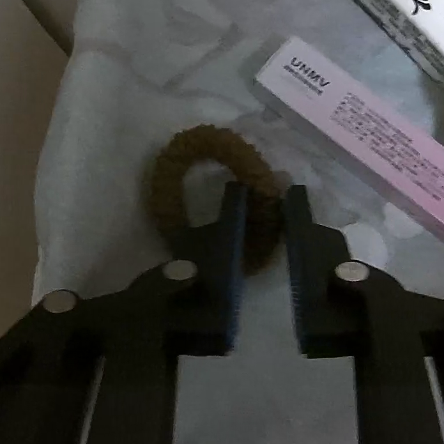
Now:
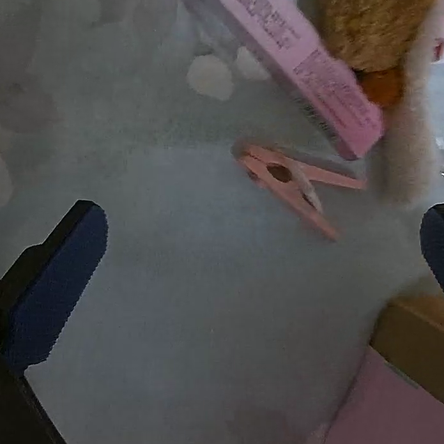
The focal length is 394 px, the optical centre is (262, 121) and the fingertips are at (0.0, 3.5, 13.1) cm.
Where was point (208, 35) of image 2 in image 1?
[349, 199]
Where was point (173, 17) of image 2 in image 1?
[301, 186]
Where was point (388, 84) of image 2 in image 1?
out of view
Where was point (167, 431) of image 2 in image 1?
out of view
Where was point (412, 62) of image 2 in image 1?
out of view
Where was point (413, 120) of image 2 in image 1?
out of view
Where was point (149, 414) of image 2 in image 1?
out of view
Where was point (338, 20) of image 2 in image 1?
out of view
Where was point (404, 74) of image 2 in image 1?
out of view
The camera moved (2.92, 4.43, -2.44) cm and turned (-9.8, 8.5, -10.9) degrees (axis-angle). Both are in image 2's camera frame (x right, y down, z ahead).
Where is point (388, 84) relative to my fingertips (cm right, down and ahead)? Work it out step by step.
Match in image 1: out of view, so can't triangulate
Depth by eye ≈ 17.4 cm
Right of the camera ≈ 5.8 cm
Down from the camera ≈ -1.7 cm
From the fingertips = (right, down, depth) - fingertips = (5.8, -1.7, 17.4) - (0.0, 3.5, 13.1) = (5.8, -5.2, 4.3) cm
Between the fingers? no
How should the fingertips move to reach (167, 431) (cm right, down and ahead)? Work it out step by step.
Match in image 1: out of view, so can't triangulate
Depth by eye ≈ 13.7 cm
Right of the camera ≈ -4.5 cm
Down from the camera ≈ 14.4 cm
From the fingertips = (right, down, depth) - fingertips = (-4.5, 14.4, 13.7) - (0.0, 3.5, 13.1) = (-4.5, 10.9, 0.6) cm
Between the fingers? no
